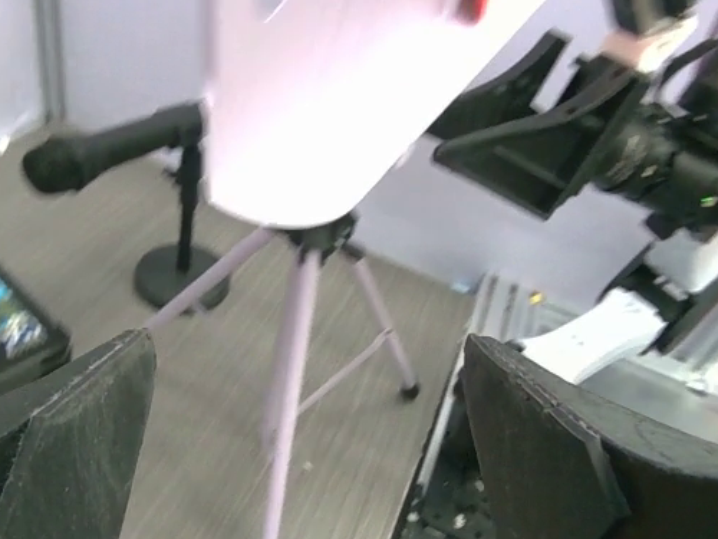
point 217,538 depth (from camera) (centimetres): 52.9
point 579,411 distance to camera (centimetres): 9.4
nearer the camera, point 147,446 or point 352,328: point 147,446
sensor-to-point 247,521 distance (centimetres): 54.7
